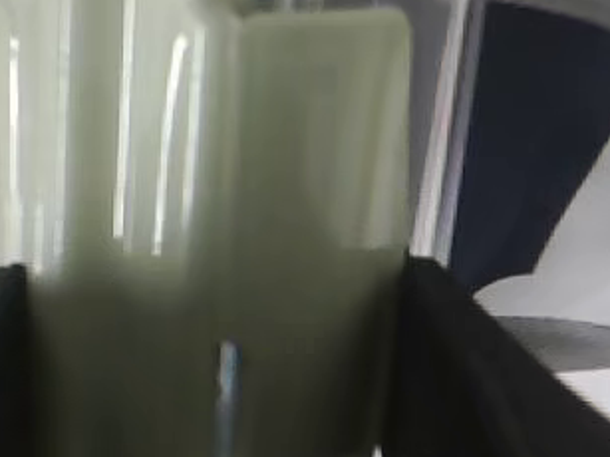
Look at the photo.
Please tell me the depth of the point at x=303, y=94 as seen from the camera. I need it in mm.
About 89 mm

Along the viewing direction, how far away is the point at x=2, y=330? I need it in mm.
About 101 mm

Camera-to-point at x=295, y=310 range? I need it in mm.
About 98 mm

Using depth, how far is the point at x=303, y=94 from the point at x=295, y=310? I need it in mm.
About 22 mm

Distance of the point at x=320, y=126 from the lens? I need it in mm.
About 91 mm

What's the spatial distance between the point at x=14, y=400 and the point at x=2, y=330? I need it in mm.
About 10 mm

